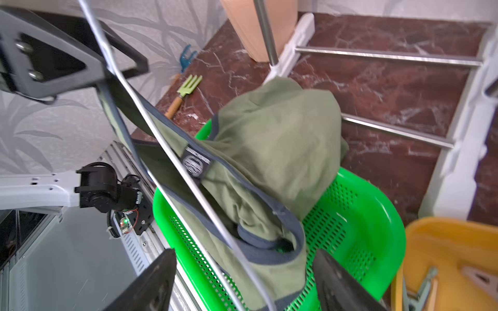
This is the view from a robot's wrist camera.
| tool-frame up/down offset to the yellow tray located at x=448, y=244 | 12 centimetres down |
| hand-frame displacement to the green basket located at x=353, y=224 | 18 centimetres to the right; 13 centimetres down; 15 centimetres forward |
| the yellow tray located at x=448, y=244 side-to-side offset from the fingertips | 29 centimetres to the right |
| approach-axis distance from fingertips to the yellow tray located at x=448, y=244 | 11 centimetres |
